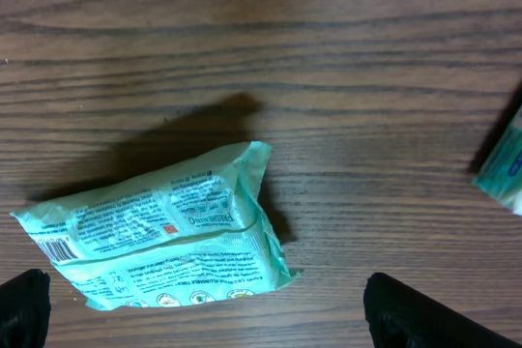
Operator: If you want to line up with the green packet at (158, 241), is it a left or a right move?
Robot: left
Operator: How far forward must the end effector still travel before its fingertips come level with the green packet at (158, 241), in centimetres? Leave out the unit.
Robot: 3.9
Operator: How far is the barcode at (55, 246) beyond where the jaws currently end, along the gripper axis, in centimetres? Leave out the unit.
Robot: 4.2
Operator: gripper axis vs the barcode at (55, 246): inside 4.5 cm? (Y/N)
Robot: N
